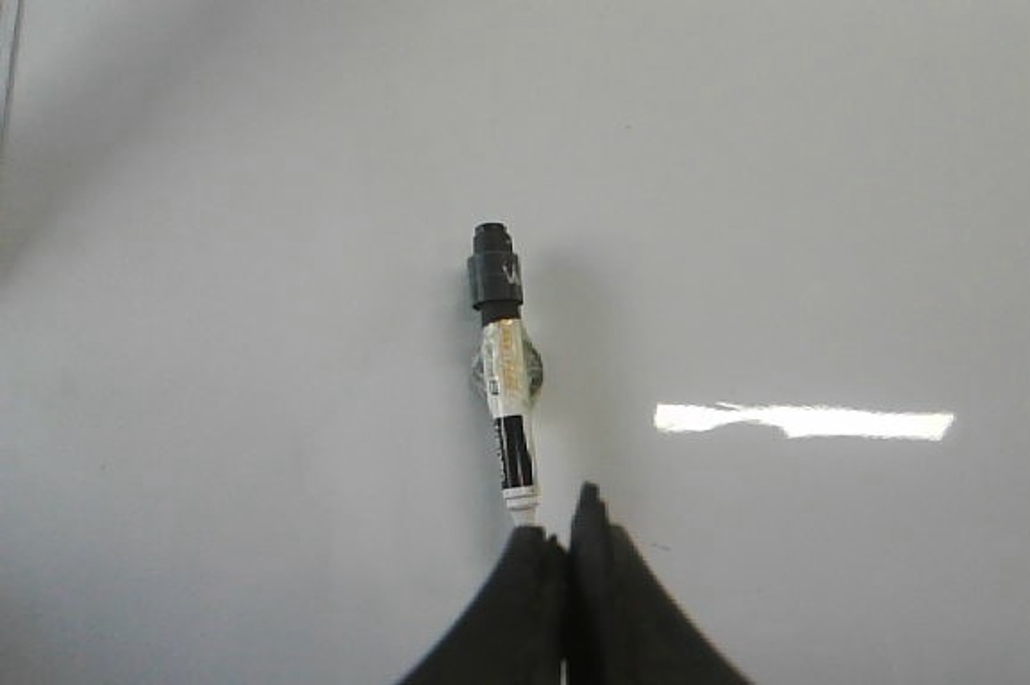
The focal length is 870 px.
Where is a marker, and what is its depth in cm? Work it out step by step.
Location: (509, 370)
Edge pixels: (476, 229), (537, 502)
Span in the image = √((537 − 476)² + (502 − 229)²) = 280 px
Actual span ≈ 11.4 cm
Distance = focal length × actual span / span in the image = 870 × 11.4 / 280 = 35.4 cm
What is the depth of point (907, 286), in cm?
37.7
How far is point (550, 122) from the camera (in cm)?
39.1
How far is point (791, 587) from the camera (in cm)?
36.1
